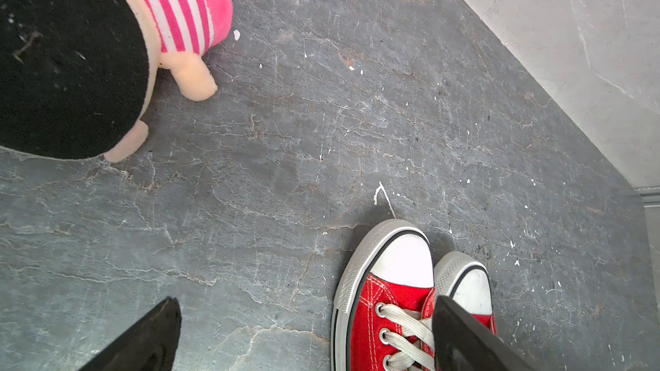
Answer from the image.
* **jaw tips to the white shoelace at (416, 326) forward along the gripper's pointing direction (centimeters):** 6.3
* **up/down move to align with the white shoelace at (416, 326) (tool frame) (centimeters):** 10.1 down
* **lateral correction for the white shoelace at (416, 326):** right
